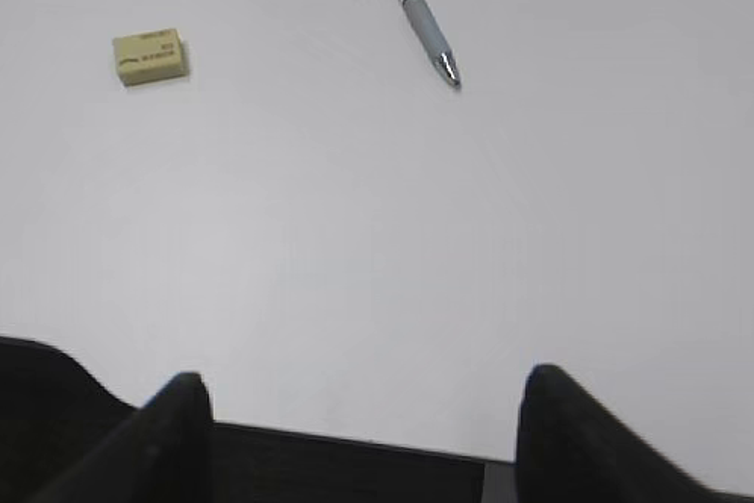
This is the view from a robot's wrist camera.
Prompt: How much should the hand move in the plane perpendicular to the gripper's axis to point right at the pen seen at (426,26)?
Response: 1.3 inches to the right, 1.2 inches up

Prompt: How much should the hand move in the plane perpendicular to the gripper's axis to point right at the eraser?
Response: 4.1 inches to the left, 0.7 inches up

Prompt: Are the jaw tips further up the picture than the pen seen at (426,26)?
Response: no

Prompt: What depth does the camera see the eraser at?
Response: 14.4 inches

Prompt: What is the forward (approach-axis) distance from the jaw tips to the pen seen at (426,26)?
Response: 11.5 inches

